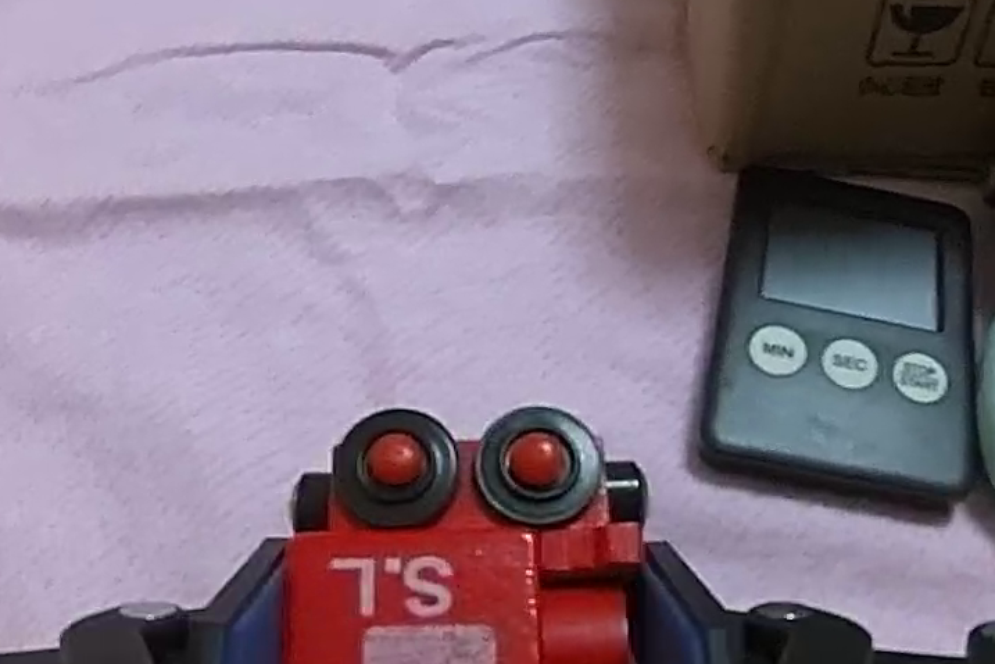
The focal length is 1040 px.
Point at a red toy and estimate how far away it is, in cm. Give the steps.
Position in the image: (454, 585)
Endpoints: (283, 562), (627, 592)
Size in pixels = sqrt((627 - 283)**2 + (592 - 562)**2) = 345 px
Physical size ~ 4.7 cm
Depth = focal length * physical size / size in pixels = 1040 * 4.7 / 345 = 14.2 cm
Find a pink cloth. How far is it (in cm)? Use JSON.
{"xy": [269, 102], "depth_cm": 23.7}
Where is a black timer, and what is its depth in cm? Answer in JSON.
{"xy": [840, 378], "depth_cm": 18.0}
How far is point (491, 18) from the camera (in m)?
0.249
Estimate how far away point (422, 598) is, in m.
0.133
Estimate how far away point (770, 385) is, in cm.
18.0
